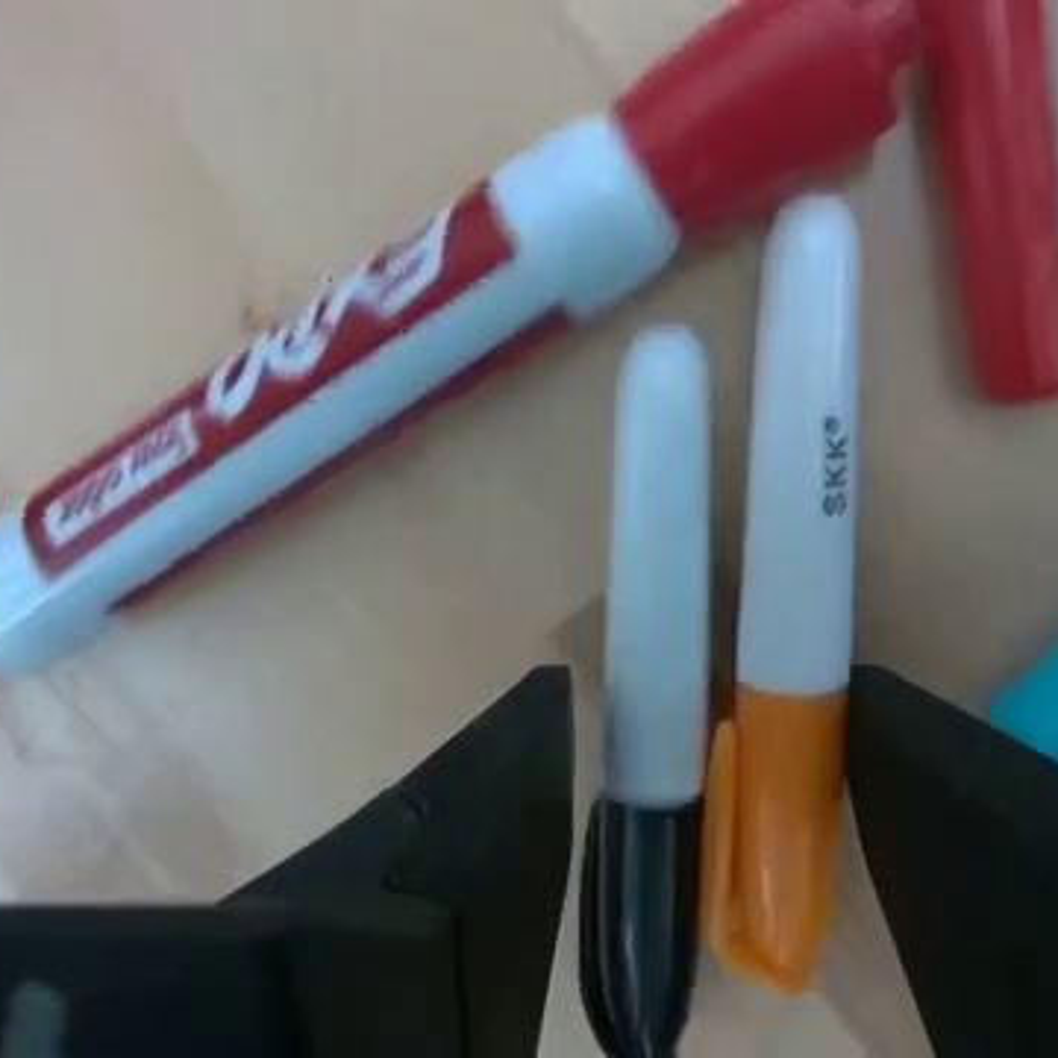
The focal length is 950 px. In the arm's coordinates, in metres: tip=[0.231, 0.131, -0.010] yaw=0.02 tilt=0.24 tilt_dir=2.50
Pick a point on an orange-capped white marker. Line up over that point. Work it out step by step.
Orange-capped white marker: pixel (783, 574)
Spot straight below the gripper: (708, 695)
Error right in the picture ≈ 0.008 m
Error up in the picture ≈ 0.016 m
Picture right, in the arm's axes = (cos(yaw), sin(yaw)) = (cos(0.02), sin(0.02)) = (1.000, 0.020)
Picture up, in the arm's axes = (-sin(yaw), cos(yaw)) = (-0.020, 1.000)
Move = error right × picture right + error up × picture up = 0.008 × (1.000, 0.020) + 0.016 × (-0.020, 1.000) = (0.008, 0.016) m
New position = tip + move = (0.231, 0.131) + (0.008, 0.016) = (0.239, 0.147) m
Length of the move = √(0.008² + 0.016²) = 0.018 m
Lined up before moving (within 0.02 m)? 0.018 < 0.02, so yes
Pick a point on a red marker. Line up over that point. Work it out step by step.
Red marker: pixel (395, 310)
Spot straight below the gripper: (708, 695)
Error right in the picture ≈ -0.030 m
Error up in the picture ≈ 0.043 m
Picture right, in the arm's axes = (cos(yaw), sin(yaw)) = (cos(0.02), sin(0.02)) = (1.000, 0.020)
Picture up, in the arm's axes = (-sin(yaw), cos(yaw)) = (-0.020, 1.000)
Move = error right × picture right + error up × picture up = -0.030 × (1.000, 0.020) + 0.043 × (-0.020, 1.000) = (-0.031, 0.042) m
New position = tip + move = (0.231, 0.131) + (-0.031, 0.042) = (0.200, 0.173) m
Length of the move = √((-0.031)² + 0.042²) = 0.052 m
Lined up before moving (within 0.02 m)? 0.052 ≥ 0.02, so no
